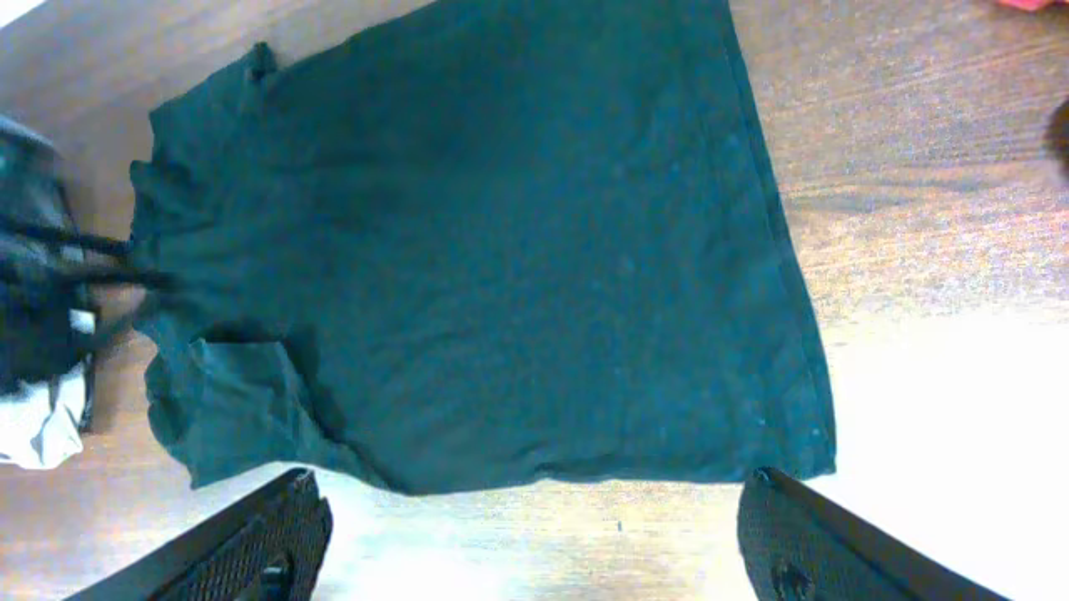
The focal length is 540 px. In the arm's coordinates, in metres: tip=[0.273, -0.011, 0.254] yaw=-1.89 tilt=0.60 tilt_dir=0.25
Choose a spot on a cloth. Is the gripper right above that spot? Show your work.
Cloth: pixel (458, 216)
Going straight down, the gripper lands at: (675, 381)
Offset right in the picture ≈ -0.154 m
Offset up in the picture ≈ 0.116 m
Picture right, in the arm's axes = (cos(yaw), sin(yaw)) = (cos(-1.89), sin(-1.89)) = (-0.314, -0.949)
Picture up, in the arm's axes = (-sin(yaw), cos(yaw)) = (0.949, -0.314)
Move = offset right × picture right + offset up × picture up = -0.154 × (-0.314, -0.949) + 0.116 × (0.949, -0.314) = (0.158, 0.110) m
Goal = tip + move = (0.273, -0.011) + (0.158, 0.110) = (0.431, 0.099) m
Length of the move = √(0.158² + 0.110²) = 0.193 m
Lined up (within 0.02 m)? 0.193 ≥ 0.02, so no
